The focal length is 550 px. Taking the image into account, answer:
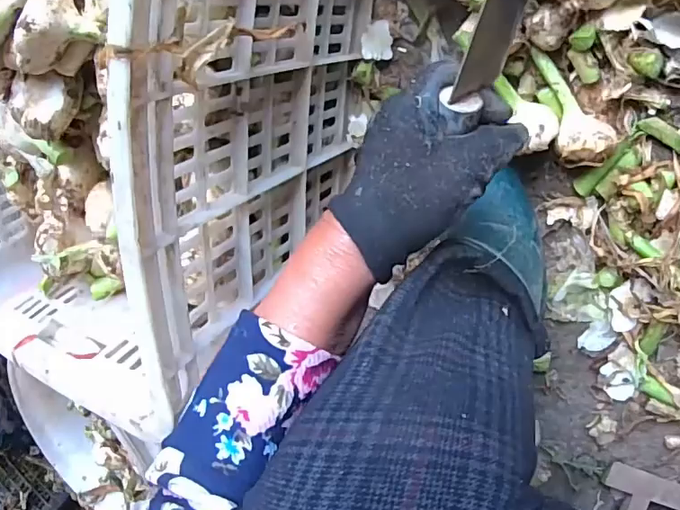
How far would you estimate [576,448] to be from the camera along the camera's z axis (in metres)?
0.54

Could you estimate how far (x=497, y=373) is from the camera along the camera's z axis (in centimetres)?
28.3

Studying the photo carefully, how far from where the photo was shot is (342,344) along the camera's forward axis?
31.0 centimetres

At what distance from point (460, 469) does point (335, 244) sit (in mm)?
132

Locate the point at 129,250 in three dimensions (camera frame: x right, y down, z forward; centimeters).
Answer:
(-11.4, -0.5, 28.1)

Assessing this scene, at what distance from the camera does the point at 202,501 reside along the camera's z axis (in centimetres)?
25.9

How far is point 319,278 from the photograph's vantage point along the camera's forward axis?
0.29m

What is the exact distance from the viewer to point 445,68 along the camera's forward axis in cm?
29.1

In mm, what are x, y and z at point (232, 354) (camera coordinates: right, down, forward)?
(-61, 52, 298)

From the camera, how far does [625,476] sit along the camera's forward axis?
51.1 cm

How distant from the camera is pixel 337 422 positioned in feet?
0.78

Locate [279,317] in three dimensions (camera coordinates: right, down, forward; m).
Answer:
(-0.033, 0.032, 0.290)

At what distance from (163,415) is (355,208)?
175 millimetres

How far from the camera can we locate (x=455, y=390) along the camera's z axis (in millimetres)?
254
